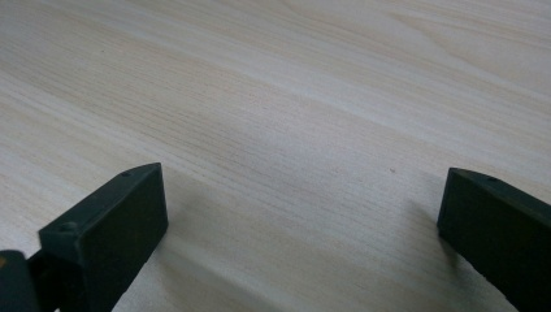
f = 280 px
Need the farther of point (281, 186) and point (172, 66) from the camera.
point (172, 66)
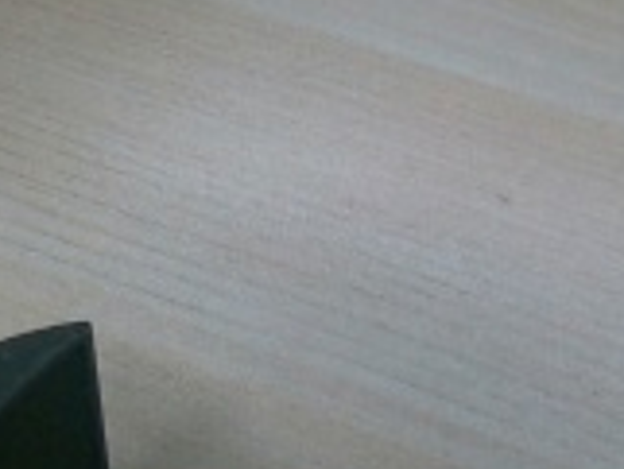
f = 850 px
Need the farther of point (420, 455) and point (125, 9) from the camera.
point (125, 9)
